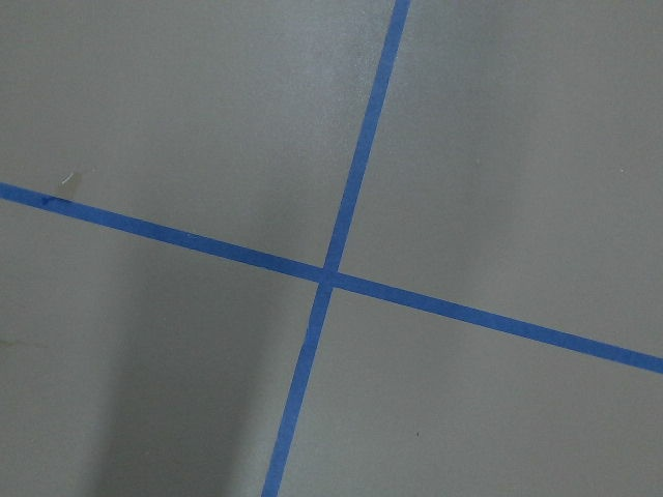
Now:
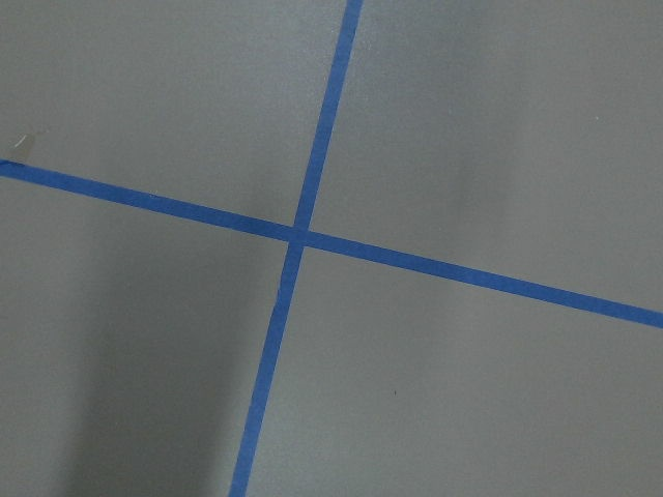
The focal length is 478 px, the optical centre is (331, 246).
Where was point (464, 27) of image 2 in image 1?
[494, 80]
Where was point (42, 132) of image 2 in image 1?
[88, 170]
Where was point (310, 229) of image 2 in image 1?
[339, 271]
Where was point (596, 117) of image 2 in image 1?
[619, 170]
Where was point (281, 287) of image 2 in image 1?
[309, 326]
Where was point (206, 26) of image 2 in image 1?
[247, 73]
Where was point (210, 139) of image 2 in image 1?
[247, 181]
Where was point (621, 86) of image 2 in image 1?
[644, 140]
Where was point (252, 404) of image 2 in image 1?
[278, 438]
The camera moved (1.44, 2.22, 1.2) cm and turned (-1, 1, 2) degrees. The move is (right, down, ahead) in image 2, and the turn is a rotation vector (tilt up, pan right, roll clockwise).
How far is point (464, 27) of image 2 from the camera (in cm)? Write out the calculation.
Same point in image 1: (494, 80)
Lens distortion: small
Without the rotation = (494, 80) rotated by (1, -1, -2) degrees = (480, 66)
Shift in y = 66 - 27 = 39 px
Pixels from centre = 66 - 246 = -180 px
Depth = (focal length × move down - pixels from centre × move ahead) / shift = (478 × 2.22 - (-180) × 1.2) / 39 = (1061.16 - (-216)) / 39 = 1277.16 / 39 = 32.7 cm
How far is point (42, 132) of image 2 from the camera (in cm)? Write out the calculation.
Same point in image 1: (88, 170)
Lens distortion: small
Without the rotation = (88, 170) rotated by (1, -1, -2) degrees = (74, 169)
Shift in y = 169 - 132 = 37 px
Pixels from centre = 169 - 246 = -77 px
Depth = (focal length × move down - pixels from centre × move ahead) / shift = (478 × 2.22 - (-77) × 1.2) / 37 = (1061.16 - (-92.4)) / 37 = 1153.56 / 37 = 31.2 cm
